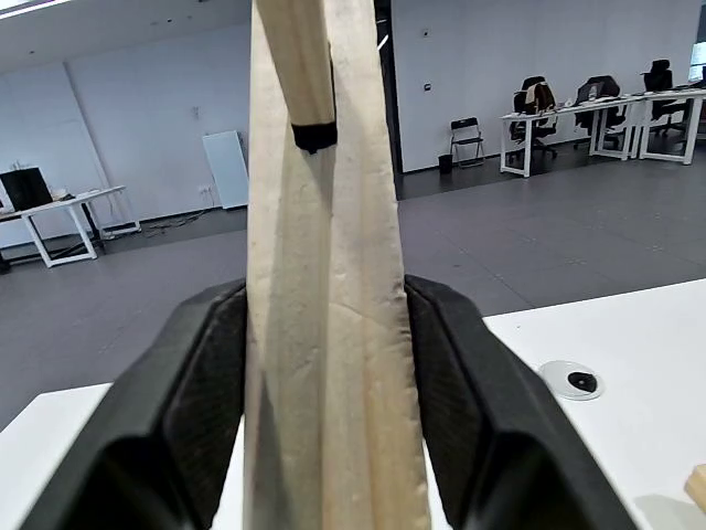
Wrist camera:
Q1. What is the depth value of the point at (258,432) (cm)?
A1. Estimated at 7.8 centimetres.

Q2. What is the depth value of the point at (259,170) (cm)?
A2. Estimated at 9.3 centimetres.

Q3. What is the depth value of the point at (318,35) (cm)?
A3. Estimated at 7.1 centimetres.

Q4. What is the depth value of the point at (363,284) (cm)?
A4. Estimated at 8.4 centimetres.

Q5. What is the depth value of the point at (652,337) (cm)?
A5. Estimated at 42.8 centimetres.

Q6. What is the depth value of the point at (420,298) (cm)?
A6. Estimated at 7.8 centimetres.

